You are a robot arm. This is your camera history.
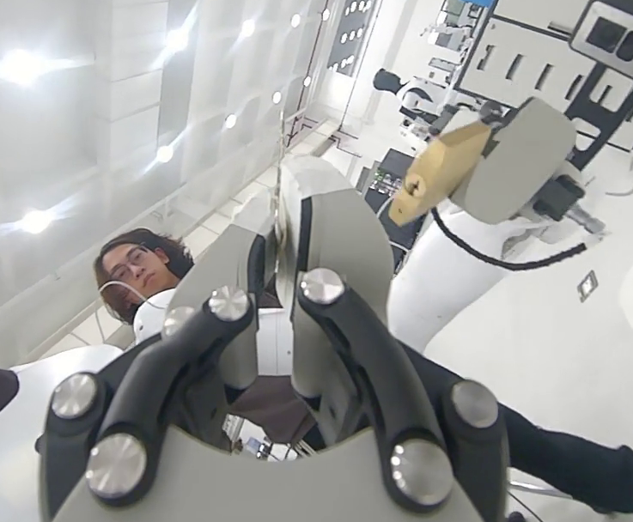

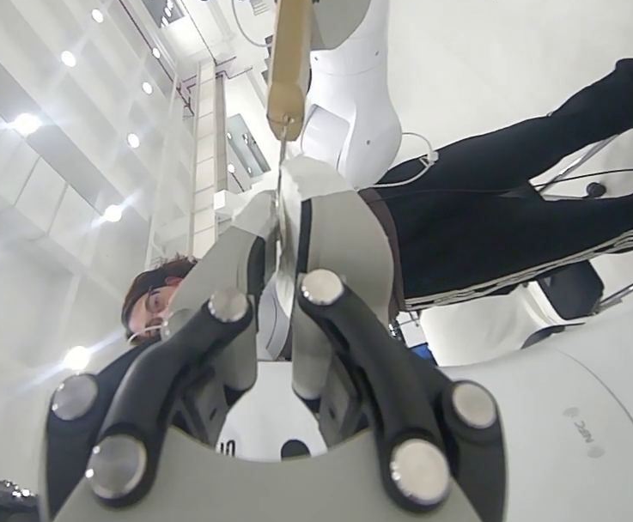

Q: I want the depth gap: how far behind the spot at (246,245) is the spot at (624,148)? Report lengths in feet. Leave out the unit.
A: 4.3
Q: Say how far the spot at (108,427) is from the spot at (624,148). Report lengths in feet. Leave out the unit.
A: 5.7
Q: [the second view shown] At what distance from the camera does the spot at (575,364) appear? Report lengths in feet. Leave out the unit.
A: 1.3
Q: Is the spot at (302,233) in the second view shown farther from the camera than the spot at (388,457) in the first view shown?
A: Yes.
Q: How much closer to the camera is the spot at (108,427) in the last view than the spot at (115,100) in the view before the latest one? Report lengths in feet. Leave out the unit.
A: 12.4
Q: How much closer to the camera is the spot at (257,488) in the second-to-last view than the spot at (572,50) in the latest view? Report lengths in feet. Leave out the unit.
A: 4.5
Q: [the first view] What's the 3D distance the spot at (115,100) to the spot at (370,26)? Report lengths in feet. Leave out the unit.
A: 17.3
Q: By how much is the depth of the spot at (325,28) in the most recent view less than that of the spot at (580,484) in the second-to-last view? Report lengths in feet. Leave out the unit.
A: 3.8
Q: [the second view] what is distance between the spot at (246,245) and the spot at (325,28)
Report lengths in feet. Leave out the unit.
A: 0.3
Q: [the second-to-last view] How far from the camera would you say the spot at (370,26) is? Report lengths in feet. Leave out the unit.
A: 23.5
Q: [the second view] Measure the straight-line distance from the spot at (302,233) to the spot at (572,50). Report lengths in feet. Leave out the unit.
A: 5.8
